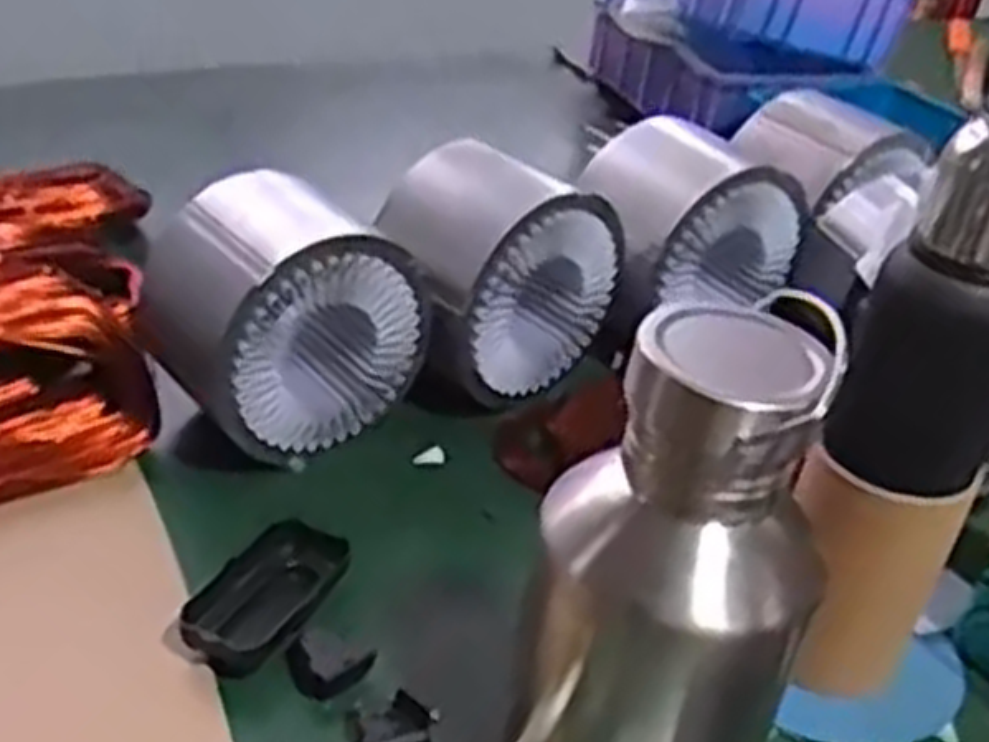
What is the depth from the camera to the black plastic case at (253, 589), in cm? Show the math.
Edges: (203, 662), (332, 534)
Actual size parallel to the image plane ≈ 10.0 cm
Size in pixels = √((332 - 203)² + (662 - 534)²) = 182 px
Focal length ≈ 1270 px
Depth = focal length × actual size / size in pixels = 1270 × 10.0 / 182 = 69.8 cm
